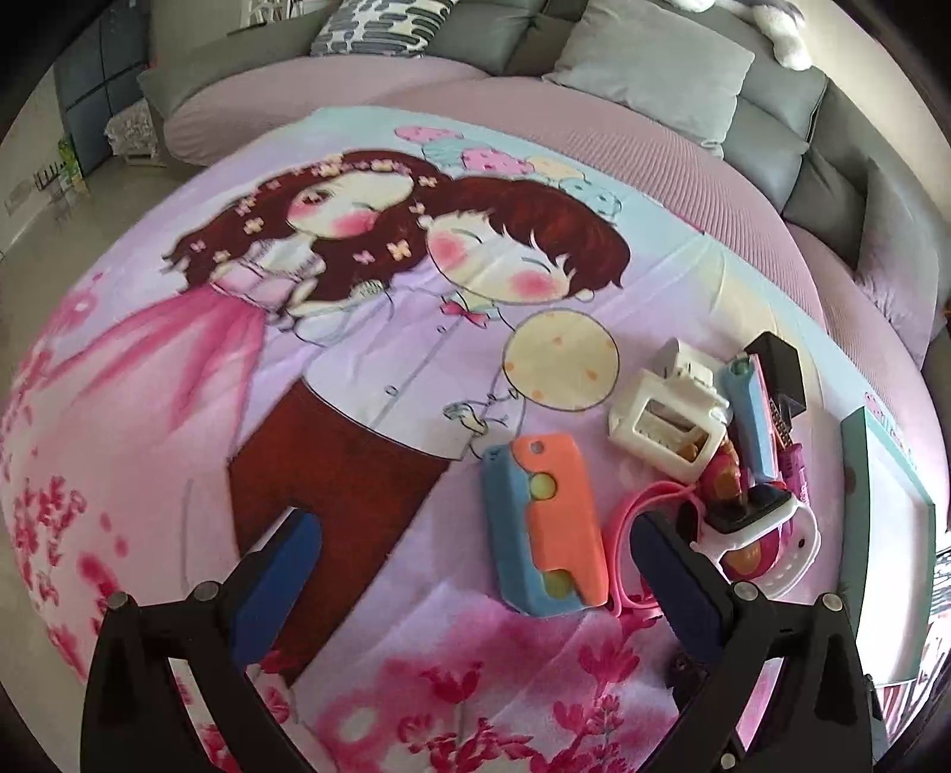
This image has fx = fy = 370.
true width of the orange-and-blue toy (cm): 4.1
sensor-to-orange-and-blue toy distance (cm): 12.3
